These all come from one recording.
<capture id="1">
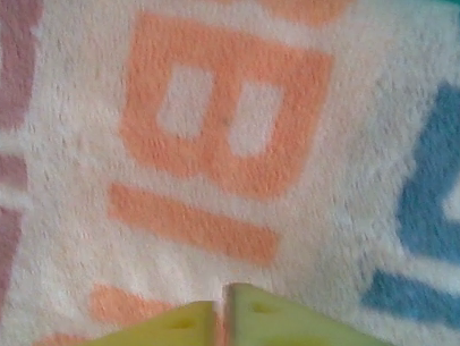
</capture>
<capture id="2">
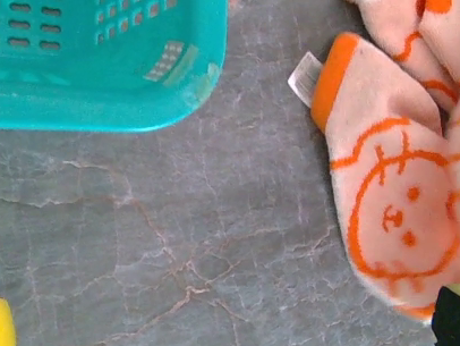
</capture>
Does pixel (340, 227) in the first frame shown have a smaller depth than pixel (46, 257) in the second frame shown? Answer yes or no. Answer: yes
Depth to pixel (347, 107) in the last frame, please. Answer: about 29.1 cm
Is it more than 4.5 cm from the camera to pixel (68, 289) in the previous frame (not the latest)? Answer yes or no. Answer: yes
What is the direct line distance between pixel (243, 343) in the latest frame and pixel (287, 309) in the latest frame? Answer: about 3.6 cm
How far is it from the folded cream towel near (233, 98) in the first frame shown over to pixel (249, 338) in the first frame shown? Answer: about 4.7 cm
